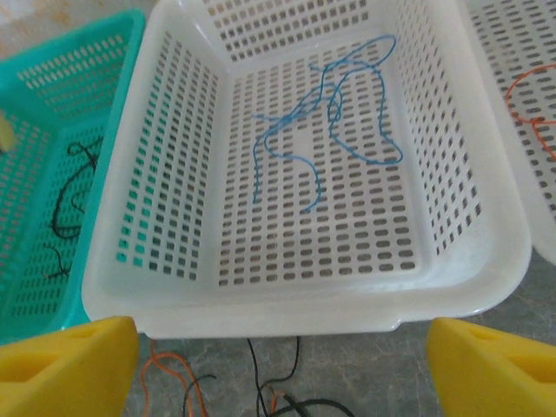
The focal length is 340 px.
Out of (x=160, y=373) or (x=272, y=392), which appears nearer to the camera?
(x=272, y=392)

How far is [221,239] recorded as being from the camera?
0.325m

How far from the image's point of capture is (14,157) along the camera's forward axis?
0.438 m

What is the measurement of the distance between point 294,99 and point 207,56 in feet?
0.388

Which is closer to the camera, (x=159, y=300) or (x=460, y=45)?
(x=460, y=45)

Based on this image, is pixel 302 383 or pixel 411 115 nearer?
pixel 302 383

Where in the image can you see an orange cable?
[533,121]

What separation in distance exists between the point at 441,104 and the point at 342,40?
0.655ft

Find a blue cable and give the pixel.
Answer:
(334, 114)

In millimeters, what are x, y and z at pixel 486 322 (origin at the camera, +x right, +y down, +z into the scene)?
(142, 81, 233)

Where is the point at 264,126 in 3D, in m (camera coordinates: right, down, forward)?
(-0.018, -0.085, 0.365)

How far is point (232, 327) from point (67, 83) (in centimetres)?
42.5

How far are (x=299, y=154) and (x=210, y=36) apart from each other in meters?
0.181

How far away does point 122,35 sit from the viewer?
38.4cm

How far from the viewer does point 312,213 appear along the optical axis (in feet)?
0.990

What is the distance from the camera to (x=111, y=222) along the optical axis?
0.250 m

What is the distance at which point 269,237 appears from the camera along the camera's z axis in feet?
1.018

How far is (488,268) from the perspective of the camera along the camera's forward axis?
0.493ft

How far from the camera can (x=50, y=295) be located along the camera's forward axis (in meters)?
0.373
